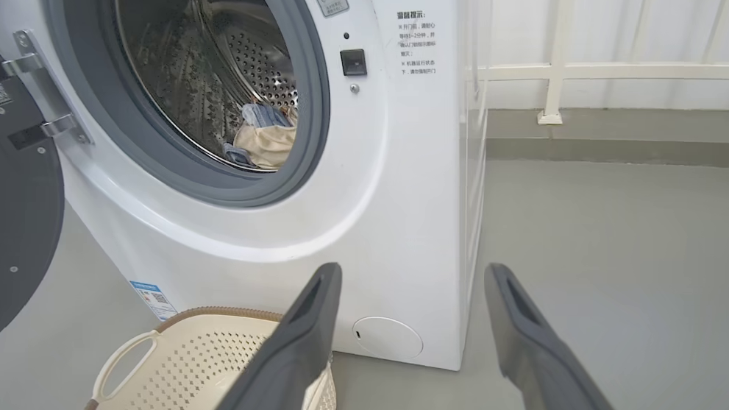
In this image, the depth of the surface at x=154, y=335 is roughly 20 in.
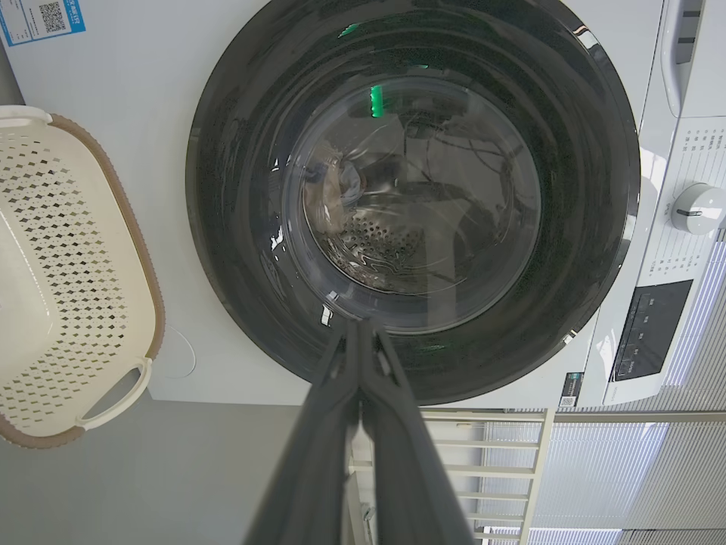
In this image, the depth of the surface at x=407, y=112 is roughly 15 in.
